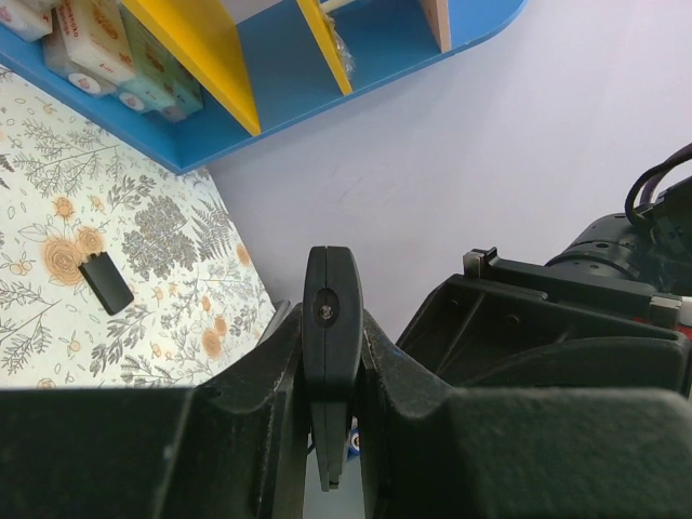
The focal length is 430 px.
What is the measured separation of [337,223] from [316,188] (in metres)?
0.074

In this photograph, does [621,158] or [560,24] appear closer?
[560,24]

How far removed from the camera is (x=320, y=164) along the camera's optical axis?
0.742 metres

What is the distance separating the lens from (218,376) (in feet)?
0.279

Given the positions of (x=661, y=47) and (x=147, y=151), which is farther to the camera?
(x=661, y=47)

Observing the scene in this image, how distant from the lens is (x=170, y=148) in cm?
58.9

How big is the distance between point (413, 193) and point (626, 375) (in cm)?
61.5

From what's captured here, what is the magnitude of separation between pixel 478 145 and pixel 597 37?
22.4cm

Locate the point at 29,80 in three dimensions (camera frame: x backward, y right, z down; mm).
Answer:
(-403, -297, -176)

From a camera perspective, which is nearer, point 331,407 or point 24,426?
point 24,426

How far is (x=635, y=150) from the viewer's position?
0.680 metres

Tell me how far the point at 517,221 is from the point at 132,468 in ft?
2.590

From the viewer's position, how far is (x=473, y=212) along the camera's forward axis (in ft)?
2.442

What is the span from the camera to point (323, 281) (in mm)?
95

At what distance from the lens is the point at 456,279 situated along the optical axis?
0.680 feet

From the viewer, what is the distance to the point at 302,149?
28.98 inches

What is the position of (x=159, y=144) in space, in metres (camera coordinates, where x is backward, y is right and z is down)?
(-0.567, -0.240, -0.160)
